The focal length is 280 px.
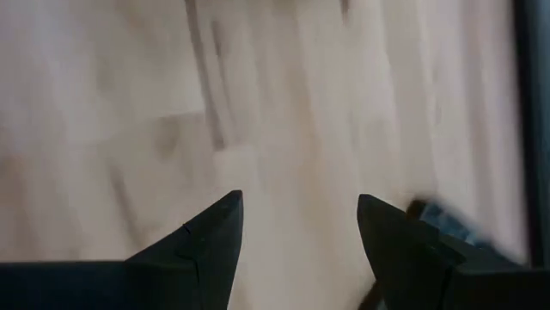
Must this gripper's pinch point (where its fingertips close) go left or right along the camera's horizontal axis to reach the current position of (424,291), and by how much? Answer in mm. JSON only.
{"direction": "right", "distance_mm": 25}

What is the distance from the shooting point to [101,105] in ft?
0.608

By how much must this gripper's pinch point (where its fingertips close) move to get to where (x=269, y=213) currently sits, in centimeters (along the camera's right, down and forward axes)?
(-1.6, 2.8, 12.1)

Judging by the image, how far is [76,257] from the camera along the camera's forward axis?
18.4cm

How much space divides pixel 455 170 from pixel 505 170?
8.6cm

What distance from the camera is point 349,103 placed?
25.2cm

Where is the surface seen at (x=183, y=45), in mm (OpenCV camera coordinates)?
(-67, -81, 201)

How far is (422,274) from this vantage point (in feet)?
0.223

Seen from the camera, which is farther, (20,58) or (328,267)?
(328,267)

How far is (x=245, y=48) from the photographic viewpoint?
21.7 centimetres

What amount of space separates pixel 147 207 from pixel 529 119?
42.0cm

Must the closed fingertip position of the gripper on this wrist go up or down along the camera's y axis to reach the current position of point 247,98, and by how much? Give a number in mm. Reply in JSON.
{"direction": "up", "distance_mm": 64}

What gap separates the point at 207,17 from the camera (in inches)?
8.11

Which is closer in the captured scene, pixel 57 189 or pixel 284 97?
pixel 57 189

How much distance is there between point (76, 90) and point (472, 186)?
1.262ft

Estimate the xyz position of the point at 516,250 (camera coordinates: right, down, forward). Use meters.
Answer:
(0.303, 0.117, 0.347)

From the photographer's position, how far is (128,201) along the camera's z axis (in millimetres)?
194

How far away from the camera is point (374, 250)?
9.1 cm

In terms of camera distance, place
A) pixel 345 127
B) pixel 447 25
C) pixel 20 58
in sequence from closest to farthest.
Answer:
1. pixel 20 58
2. pixel 345 127
3. pixel 447 25

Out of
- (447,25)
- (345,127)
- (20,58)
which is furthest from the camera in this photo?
(447,25)

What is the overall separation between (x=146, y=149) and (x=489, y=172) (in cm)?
36.4

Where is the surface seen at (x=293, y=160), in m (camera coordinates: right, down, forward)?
(0.015, 0.003, 0.236)

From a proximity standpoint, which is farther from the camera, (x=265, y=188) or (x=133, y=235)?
(x=265, y=188)

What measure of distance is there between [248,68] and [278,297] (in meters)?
0.191

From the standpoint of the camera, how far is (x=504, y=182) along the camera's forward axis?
0.333m

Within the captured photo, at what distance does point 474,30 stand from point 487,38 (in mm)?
22

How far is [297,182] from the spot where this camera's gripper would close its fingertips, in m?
0.129
